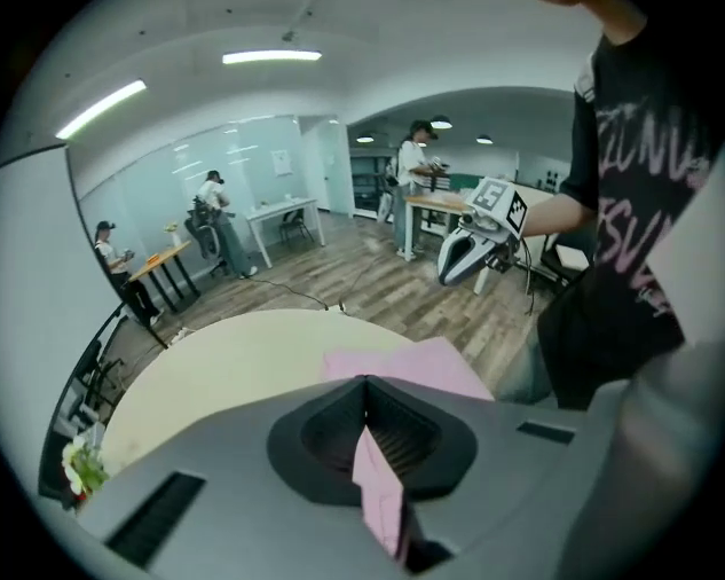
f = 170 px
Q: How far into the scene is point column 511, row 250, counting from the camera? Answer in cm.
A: Close to 23.7 cm.
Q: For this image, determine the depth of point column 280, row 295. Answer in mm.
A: Maybe 1765 mm.
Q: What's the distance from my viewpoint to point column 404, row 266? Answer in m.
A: Its depth is about 1.970 m.
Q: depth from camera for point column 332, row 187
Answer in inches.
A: Its depth is about 152.0 in.
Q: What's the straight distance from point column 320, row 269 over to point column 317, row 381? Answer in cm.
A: approx 192.3 cm
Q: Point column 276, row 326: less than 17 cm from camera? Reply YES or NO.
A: NO
